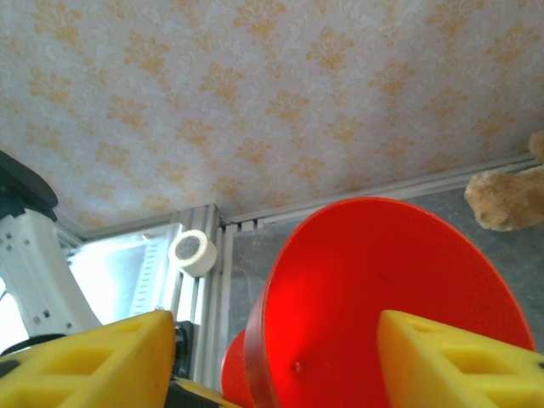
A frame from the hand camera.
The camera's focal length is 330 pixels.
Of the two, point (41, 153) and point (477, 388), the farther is point (41, 153).
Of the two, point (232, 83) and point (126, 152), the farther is point (126, 152).
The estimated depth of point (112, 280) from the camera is 56.9 centimeters.
